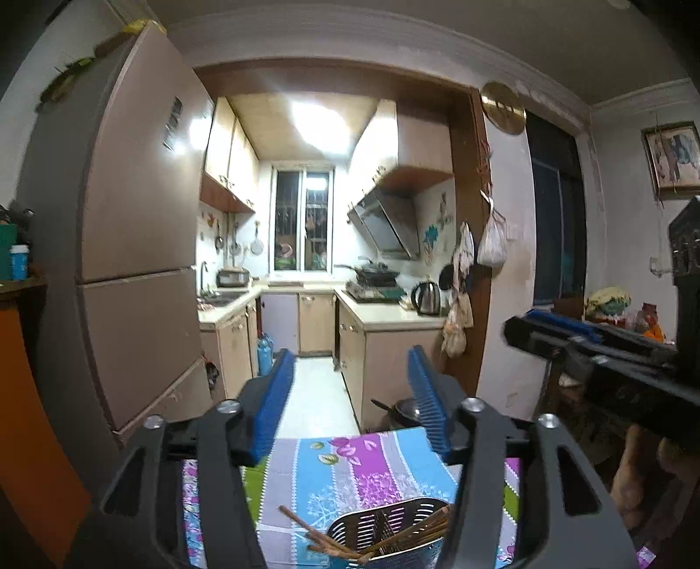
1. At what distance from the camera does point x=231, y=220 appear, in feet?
Its depth is about 10 ft.
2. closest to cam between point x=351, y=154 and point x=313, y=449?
Going with point x=313, y=449.
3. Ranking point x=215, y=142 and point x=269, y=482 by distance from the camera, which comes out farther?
point x=215, y=142
